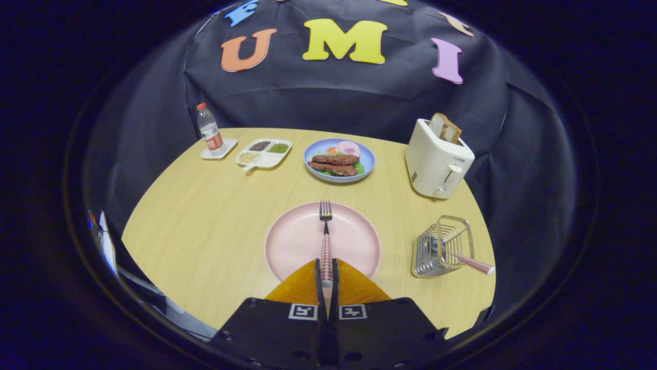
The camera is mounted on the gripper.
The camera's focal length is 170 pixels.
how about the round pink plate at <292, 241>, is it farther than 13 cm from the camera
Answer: Yes.
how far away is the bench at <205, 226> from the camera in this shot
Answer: 28 cm.
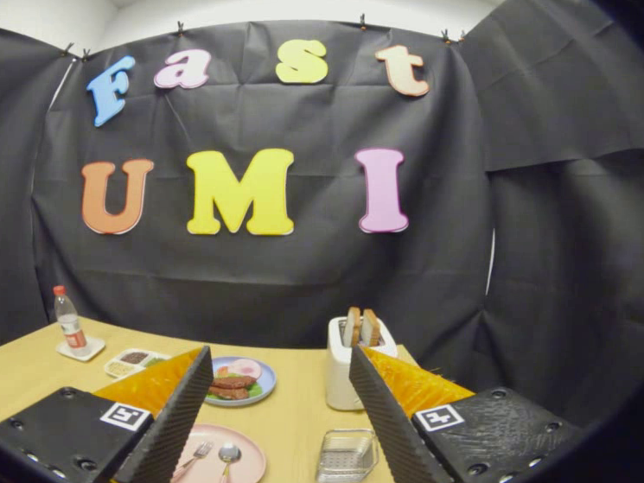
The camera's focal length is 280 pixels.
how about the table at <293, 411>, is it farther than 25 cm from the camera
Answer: Yes.
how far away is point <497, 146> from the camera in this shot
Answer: 75 cm.
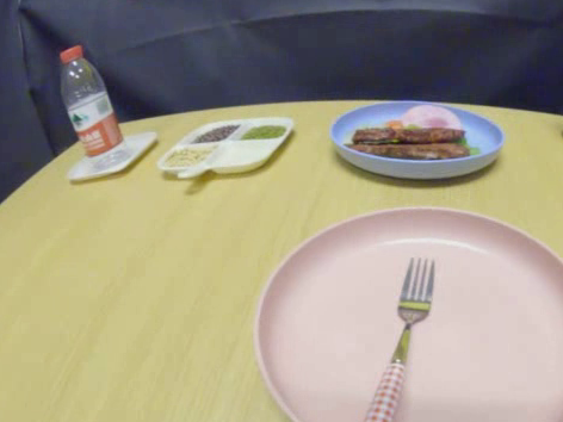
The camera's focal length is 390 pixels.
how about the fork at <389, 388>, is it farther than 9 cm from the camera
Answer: Yes.
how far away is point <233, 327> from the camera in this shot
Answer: 24 cm.
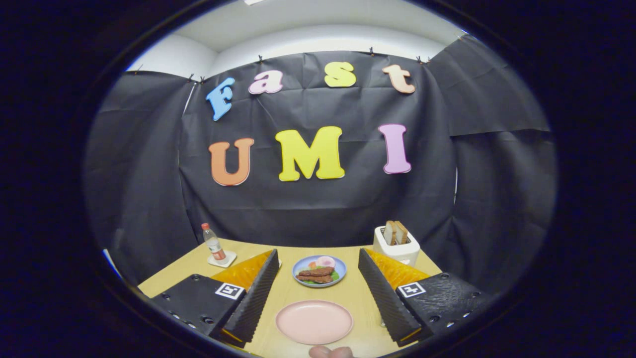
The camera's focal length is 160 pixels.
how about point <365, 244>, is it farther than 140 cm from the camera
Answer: No.
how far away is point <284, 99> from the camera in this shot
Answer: 79 cm.
